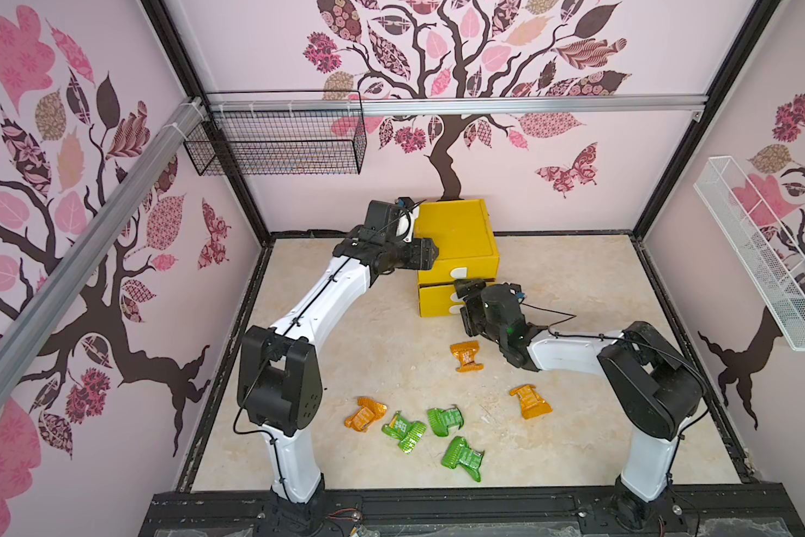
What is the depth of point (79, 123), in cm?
62.6
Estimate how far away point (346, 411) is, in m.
0.89
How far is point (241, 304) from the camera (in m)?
1.13
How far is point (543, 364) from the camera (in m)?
0.68
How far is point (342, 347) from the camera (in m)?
1.00
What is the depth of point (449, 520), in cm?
75.4
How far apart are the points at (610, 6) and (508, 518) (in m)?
1.04
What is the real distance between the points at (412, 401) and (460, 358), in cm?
15.3
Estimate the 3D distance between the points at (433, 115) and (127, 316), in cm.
78.8
